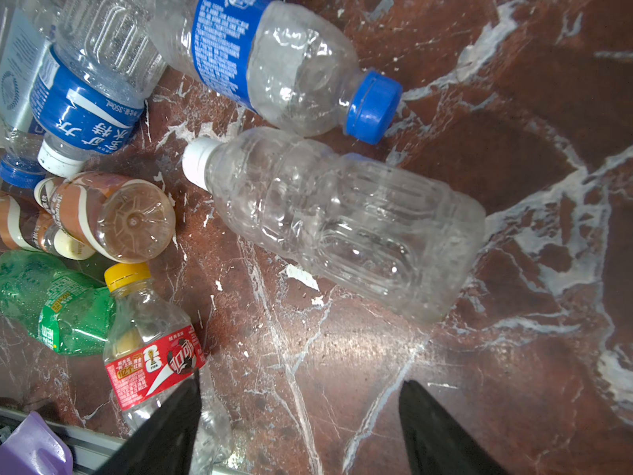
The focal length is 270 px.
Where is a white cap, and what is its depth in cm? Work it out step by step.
Pixel: (199, 149)
Opposite edges: (192, 182), (206, 137)
Span in pixels = sqrt((206 - 192)**2 + (182 - 137)**2) = 47 px
Physical span ~ 2.8 cm
Distance from the camera = focal length * physical span / span in pixels = 270 * 2.8 / 47 = 16.1 cm
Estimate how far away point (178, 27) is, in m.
0.149
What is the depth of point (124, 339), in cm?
19.0
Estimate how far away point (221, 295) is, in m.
0.219
